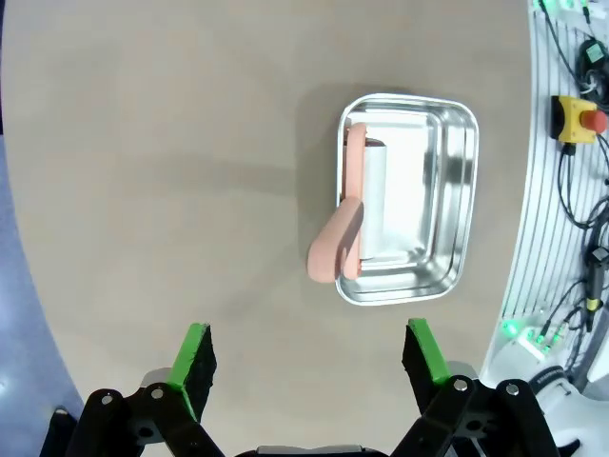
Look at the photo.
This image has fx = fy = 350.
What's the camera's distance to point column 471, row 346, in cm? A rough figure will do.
42 centimetres
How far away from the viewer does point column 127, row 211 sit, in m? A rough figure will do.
0.31 metres
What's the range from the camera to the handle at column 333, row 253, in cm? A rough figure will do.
18 centimetres
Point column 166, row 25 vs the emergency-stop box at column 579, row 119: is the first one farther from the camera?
no
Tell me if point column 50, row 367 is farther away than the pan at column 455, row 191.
yes
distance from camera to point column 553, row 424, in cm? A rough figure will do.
42 centimetres
